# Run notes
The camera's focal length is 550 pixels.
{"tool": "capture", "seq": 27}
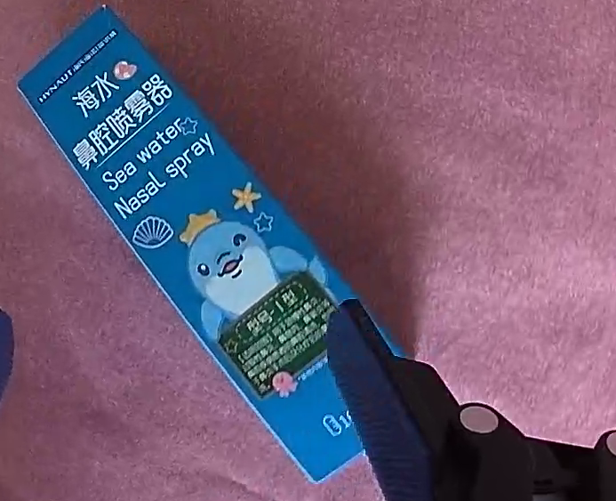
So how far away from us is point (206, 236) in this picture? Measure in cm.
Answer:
15.7
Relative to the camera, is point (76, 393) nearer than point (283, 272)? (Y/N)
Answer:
N
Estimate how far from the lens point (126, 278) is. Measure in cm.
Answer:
20.3
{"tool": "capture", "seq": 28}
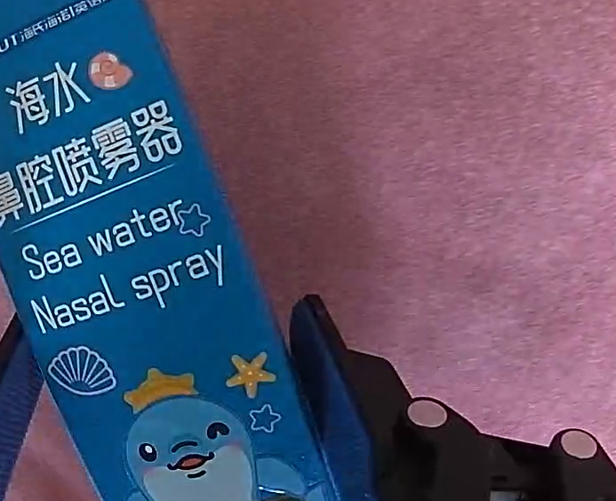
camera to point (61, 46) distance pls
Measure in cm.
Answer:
9.4
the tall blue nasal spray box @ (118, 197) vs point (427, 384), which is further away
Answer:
point (427, 384)
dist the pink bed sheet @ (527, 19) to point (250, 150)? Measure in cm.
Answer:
9.2
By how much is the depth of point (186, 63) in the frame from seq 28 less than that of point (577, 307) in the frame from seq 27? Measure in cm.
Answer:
2.8
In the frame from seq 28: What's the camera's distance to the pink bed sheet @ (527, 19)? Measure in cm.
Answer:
13.7
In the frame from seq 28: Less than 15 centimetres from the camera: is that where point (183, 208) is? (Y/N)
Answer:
Y
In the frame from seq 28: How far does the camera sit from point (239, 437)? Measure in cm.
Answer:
10.2
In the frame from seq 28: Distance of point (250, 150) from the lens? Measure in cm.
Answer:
16.2
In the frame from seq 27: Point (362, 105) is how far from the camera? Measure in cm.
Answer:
19.6
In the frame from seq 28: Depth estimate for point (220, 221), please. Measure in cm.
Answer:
9.9
